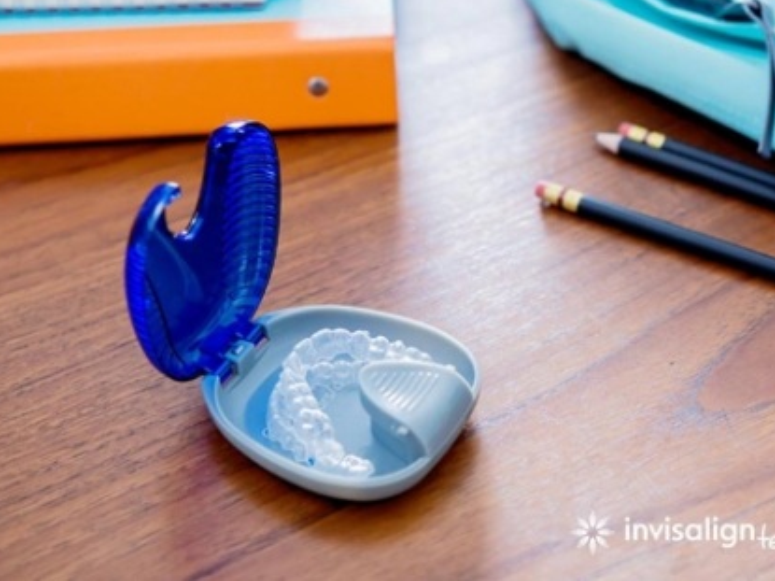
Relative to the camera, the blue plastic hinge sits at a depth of 0.57 m.
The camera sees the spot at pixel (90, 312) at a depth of 0.61 m.
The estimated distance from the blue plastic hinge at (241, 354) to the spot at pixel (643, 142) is 0.16 m.
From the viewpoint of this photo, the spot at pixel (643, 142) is 0.66 m away.
